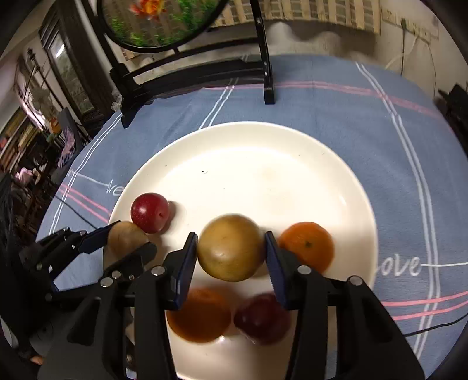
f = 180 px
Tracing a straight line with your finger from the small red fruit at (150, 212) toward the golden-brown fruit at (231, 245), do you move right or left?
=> right
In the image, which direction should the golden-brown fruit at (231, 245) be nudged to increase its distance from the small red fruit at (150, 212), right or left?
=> right
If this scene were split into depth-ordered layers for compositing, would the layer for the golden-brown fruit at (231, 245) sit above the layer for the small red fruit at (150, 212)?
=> yes
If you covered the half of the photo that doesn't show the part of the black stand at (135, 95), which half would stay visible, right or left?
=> left
